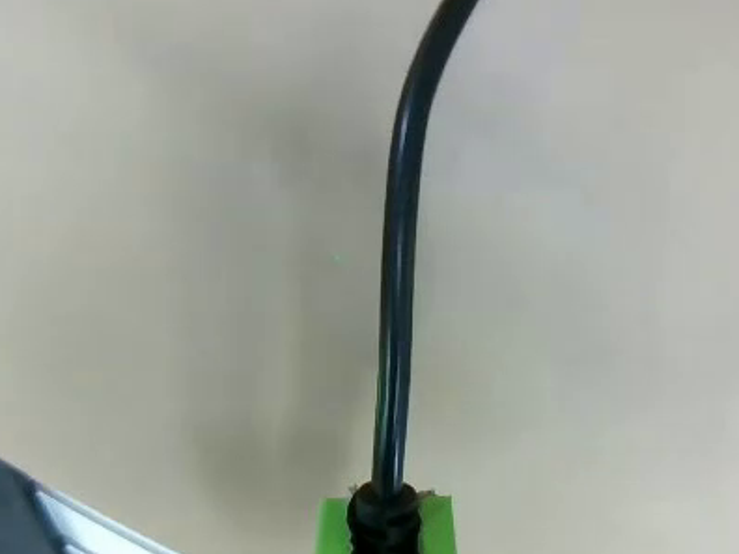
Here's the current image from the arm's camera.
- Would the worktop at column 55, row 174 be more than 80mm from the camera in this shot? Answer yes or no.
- Yes
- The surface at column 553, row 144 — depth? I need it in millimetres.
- 197mm
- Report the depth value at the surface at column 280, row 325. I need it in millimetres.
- 211mm
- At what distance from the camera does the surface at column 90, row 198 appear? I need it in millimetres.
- 200mm
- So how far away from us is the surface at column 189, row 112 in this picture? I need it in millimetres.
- 194mm
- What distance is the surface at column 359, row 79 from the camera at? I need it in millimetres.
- 192mm
